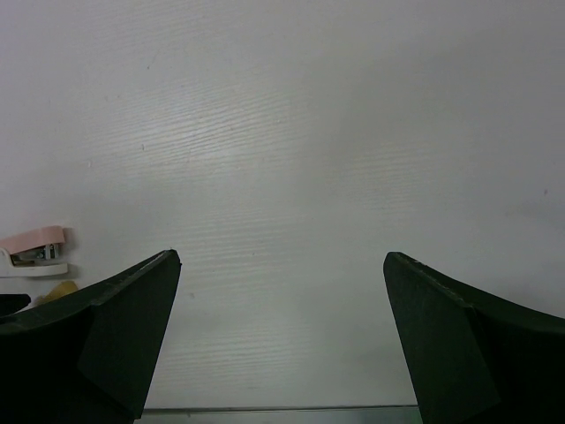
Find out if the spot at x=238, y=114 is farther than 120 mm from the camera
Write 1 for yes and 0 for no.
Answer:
1
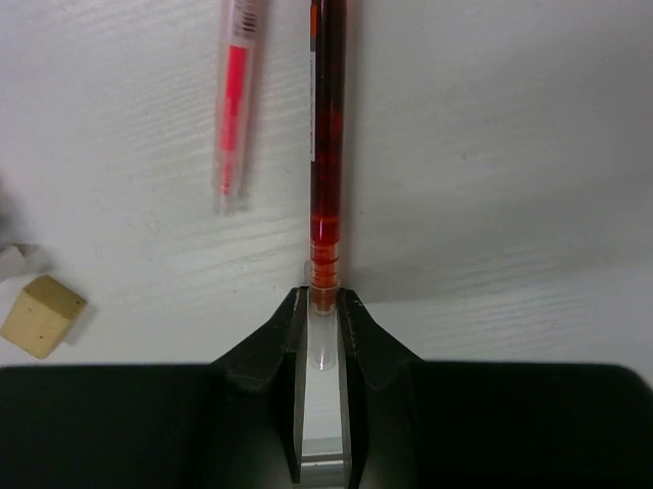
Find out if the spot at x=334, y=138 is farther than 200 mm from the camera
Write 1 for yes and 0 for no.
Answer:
0
